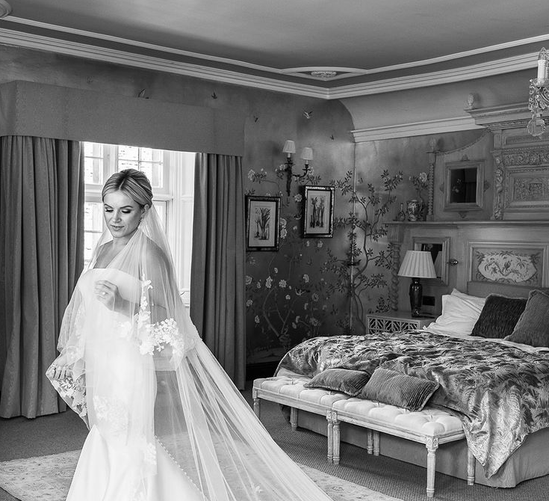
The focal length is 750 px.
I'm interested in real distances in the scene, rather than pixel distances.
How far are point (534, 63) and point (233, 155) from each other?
2.82 metres

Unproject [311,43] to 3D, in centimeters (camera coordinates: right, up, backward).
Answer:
(31, 172, -625)

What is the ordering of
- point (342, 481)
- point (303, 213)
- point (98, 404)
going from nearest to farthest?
point (98, 404)
point (342, 481)
point (303, 213)

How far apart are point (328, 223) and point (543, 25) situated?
11.5 feet

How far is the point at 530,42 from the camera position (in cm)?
589

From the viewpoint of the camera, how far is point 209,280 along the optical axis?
23.2 feet

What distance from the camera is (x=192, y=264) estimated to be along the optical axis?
23.0 feet

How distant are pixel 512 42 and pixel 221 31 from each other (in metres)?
2.31

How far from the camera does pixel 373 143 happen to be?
332 inches

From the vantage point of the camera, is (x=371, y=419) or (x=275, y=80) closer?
(x=371, y=419)

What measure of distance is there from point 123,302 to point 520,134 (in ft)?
16.2

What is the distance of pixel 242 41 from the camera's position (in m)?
6.24

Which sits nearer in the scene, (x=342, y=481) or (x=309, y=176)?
(x=342, y=481)

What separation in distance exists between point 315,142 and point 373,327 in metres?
2.14

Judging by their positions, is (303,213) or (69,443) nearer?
(69,443)

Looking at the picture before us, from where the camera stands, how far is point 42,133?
5.97 meters

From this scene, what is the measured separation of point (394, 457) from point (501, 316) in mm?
1684

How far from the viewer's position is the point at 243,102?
7.61m

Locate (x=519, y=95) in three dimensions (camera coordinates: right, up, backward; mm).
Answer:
(2213, 1400, -6755)

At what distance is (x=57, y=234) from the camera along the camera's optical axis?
20.0 ft

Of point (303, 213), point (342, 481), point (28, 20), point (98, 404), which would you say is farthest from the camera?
point (303, 213)

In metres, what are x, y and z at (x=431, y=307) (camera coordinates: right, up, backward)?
(1.63, -0.59, -7.78)

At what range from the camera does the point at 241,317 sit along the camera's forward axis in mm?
7264
